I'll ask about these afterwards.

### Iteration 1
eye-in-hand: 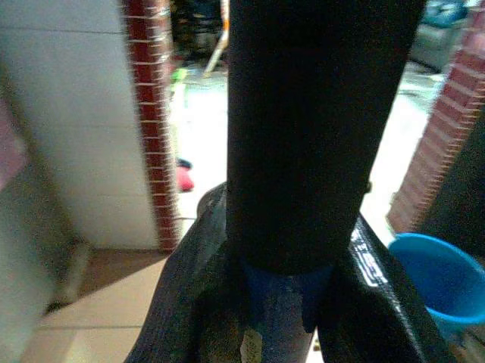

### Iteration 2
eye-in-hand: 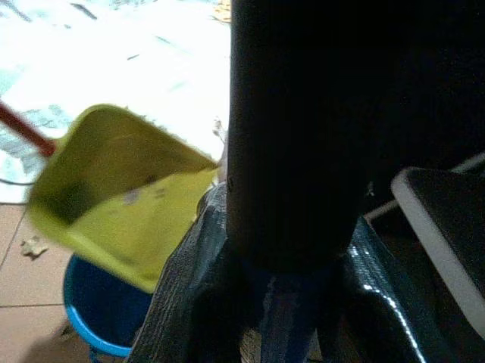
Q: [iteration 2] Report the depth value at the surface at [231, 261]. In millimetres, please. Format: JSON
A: {"estimate_mm": 61}
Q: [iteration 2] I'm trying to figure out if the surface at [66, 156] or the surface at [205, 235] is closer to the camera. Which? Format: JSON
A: {"estimate": "surface at [205, 235]"}
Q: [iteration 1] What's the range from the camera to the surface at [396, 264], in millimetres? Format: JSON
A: {"estimate_mm": 62}
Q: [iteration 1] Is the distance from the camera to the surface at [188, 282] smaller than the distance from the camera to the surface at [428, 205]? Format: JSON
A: {"estimate": true}
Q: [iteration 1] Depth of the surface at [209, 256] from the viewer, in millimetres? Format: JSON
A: {"estimate_mm": 61}
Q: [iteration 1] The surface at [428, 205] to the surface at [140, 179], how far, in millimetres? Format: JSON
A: {"estimate_mm": 926}
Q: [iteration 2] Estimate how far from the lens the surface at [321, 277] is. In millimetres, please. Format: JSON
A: {"estimate_mm": 62}
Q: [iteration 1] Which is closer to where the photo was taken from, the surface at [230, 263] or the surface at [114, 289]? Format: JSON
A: {"estimate": "surface at [230, 263]"}
